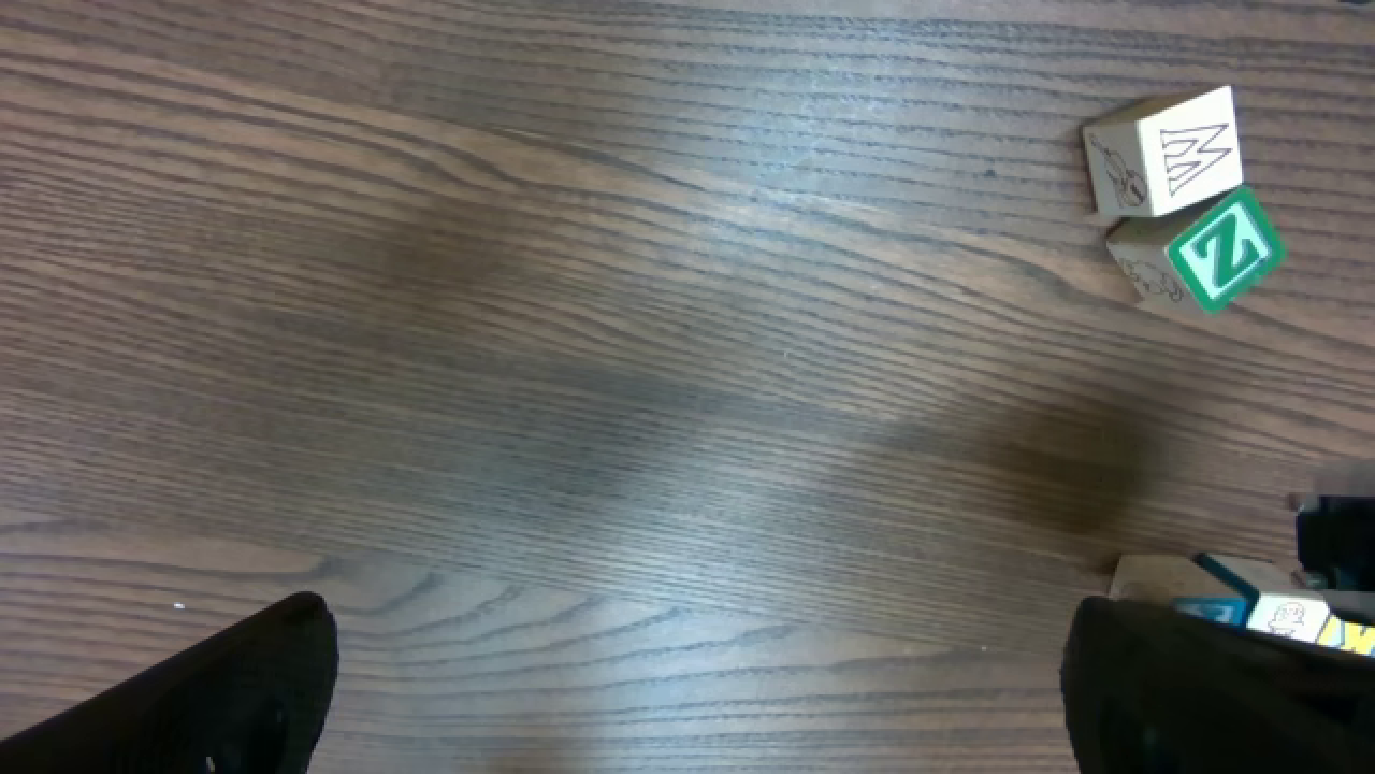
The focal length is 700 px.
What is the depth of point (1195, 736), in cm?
6.6
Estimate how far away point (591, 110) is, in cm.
22.1
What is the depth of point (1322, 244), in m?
0.249
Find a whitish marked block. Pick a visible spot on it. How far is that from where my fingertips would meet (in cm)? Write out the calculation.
Where the fingertips would meet: at (682, 635), depth ≈ 9.5 cm
Whitish marked block: at (1163, 147), depth ≈ 20.6 cm
Forward = object depth - fingertip depth = 20.6 - 9.5 = 11.1 cm
Right of the fingertips ≈ 14.2 cm
Down from the fingertips ≈ -10.6 cm
Distance = √(forward² + right² + down²) = √(11.1² + 14.2² + (-10.6)²) = 20.9 cm
